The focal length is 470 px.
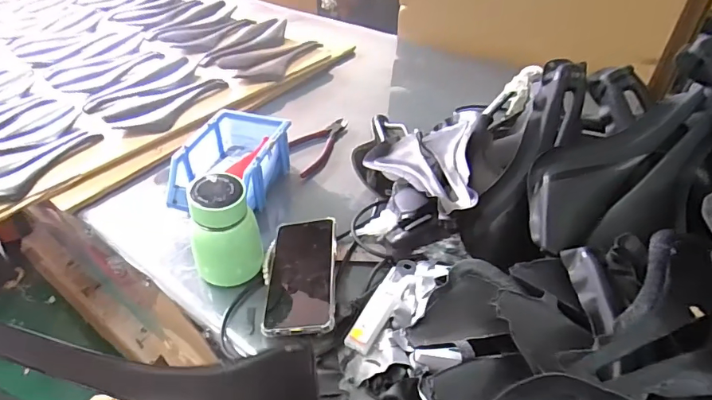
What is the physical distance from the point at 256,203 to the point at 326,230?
118 mm

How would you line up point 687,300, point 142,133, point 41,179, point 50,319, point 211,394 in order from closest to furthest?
point 211,394
point 687,300
point 41,179
point 142,133
point 50,319

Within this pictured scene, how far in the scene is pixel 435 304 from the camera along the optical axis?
41.4 cm

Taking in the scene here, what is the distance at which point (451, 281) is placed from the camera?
43.7 centimetres

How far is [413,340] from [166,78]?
2.518 feet

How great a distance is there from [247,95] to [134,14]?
2.088ft

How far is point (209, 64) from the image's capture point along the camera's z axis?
0.963 metres

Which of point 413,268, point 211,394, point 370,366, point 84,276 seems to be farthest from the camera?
point 84,276

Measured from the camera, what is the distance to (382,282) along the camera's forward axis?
1.738 ft

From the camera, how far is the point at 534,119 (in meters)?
0.507

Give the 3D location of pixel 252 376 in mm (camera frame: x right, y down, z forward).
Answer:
(-54, 90, 228)

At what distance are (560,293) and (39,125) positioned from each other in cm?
83.6

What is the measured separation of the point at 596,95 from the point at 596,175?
0.088m

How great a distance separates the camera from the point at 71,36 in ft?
3.613

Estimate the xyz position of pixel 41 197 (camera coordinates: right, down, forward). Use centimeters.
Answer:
(-46.7, -0.5, 63.7)

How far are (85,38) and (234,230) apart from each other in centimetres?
88.4

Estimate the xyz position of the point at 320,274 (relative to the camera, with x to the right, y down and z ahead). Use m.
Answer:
(-0.043, 0.086, 0.527)

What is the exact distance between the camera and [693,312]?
1.322ft

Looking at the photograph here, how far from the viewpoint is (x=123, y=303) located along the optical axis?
4.214 ft

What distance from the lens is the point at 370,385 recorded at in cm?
44.9

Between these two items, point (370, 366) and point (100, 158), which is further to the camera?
point (100, 158)

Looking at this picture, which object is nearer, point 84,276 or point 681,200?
point 681,200

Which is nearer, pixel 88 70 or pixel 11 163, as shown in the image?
pixel 11 163
